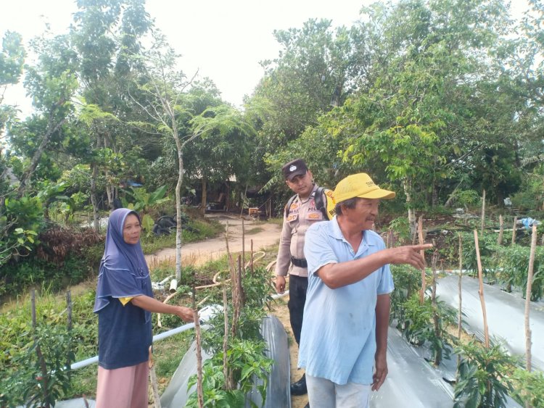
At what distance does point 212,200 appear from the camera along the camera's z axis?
19125 millimetres

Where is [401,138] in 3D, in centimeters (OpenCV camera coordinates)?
(213, -107, 564)

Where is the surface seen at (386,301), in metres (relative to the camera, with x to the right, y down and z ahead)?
(0.59, 0.50, 1.76)

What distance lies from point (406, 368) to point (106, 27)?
9757 millimetres

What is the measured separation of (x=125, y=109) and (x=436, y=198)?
10594mm

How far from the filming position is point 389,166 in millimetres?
5922

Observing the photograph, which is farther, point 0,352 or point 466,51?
point 466,51

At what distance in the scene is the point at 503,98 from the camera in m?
9.91

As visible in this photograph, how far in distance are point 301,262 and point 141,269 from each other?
1174 millimetres

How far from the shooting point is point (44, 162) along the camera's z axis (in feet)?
17.4

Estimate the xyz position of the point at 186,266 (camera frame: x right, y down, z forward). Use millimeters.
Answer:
(-1729, 1265, 6961)

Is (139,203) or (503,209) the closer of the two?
(139,203)

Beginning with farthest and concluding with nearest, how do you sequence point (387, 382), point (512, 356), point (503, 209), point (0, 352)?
point (503, 209) > point (0, 352) > point (387, 382) > point (512, 356)

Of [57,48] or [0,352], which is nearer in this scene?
[0,352]

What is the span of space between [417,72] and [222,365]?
19.9ft

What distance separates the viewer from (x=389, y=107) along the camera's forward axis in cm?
652

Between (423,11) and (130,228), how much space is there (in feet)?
30.4

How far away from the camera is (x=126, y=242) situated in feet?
7.07

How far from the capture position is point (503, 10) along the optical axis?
8.84 m

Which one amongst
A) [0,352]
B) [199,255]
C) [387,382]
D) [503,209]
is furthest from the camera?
[503,209]

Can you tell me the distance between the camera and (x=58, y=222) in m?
8.98

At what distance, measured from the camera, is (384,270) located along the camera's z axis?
5.63ft

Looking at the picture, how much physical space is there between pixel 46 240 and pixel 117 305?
264 inches
